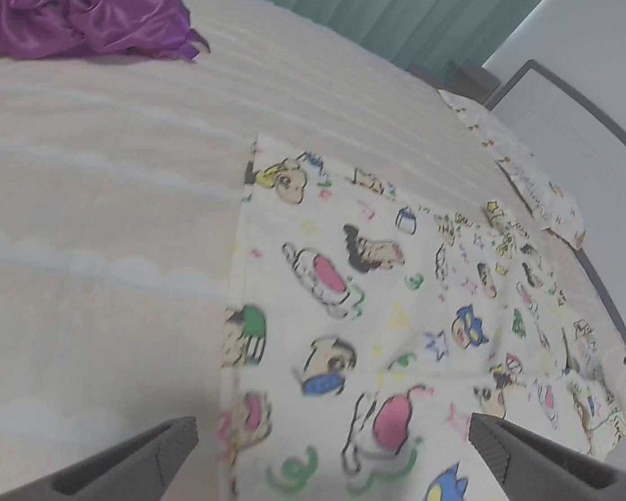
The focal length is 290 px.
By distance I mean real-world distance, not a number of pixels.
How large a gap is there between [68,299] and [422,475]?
18.3cm

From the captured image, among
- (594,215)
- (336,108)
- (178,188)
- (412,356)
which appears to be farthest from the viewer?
(594,215)

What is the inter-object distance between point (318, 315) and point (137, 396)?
0.104 meters

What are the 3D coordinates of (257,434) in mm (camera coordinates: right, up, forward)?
(-24, -76, 106)

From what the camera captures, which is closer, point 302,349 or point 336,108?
point 302,349

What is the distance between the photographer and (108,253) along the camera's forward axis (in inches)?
5.43

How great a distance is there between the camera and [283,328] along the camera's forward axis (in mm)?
152

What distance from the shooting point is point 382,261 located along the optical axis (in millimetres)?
231

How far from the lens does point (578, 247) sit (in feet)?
2.731

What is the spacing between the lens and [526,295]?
353 mm

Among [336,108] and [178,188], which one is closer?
[178,188]

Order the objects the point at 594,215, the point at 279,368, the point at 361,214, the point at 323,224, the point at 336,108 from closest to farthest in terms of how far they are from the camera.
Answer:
the point at 279,368 < the point at 323,224 < the point at 361,214 < the point at 336,108 < the point at 594,215

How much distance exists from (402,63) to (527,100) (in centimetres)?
70.4

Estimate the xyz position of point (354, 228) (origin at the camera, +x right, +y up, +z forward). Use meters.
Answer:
(0.034, 0.018, 0.239)

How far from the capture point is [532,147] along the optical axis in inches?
41.89

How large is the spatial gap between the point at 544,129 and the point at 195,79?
4.634ft

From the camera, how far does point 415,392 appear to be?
0.457ft

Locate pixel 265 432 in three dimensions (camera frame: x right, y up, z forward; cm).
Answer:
(-2.1, -7.5, 10.7)

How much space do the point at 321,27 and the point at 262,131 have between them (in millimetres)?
933

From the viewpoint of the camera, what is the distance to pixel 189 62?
30.8cm

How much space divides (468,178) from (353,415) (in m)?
0.562

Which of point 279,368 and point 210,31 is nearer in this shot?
point 279,368

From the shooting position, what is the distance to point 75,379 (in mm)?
96
